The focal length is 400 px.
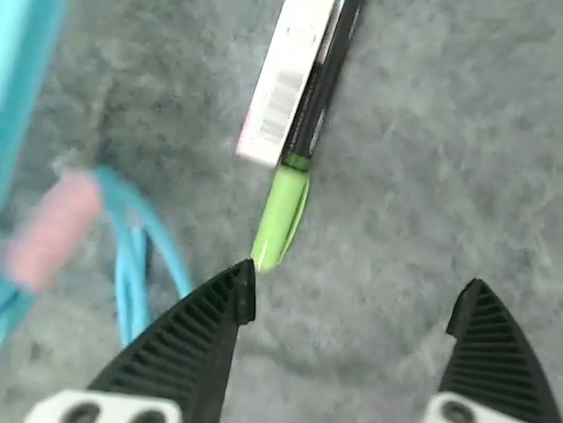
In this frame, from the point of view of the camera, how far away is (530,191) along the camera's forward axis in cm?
16.7

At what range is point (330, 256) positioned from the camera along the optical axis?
0.567 ft

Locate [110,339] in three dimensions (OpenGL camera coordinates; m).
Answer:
(-0.081, -0.058, -0.181)

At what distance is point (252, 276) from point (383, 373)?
0.317 ft

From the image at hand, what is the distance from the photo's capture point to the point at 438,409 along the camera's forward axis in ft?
0.244

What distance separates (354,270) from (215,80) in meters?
0.099

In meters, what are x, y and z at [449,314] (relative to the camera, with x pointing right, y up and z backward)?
(0.071, -0.046, -0.178)

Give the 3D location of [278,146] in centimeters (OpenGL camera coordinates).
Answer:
(-0.4, 2.5, -15.2)

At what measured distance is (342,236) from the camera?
0.171m

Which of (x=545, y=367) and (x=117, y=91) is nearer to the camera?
(x=117, y=91)

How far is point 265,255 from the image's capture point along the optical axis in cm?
16.5

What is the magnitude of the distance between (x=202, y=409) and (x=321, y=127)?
11.1 centimetres

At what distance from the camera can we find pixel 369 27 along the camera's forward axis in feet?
0.510

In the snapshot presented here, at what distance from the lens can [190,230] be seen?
17.1cm

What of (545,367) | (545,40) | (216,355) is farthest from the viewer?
(545,367)

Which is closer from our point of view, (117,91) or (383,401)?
(117,91)

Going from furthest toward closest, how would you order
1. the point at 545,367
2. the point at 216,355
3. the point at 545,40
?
1. the point at 545,367
2. the point at 545,40
3. the point at 216,355

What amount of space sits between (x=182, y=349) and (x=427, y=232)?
117 mm

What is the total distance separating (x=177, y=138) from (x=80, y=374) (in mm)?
119

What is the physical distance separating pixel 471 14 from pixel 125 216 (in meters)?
0.158

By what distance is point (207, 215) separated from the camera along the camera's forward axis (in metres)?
0.170

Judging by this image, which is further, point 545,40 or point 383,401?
point 383,401

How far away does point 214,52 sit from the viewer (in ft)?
0.515
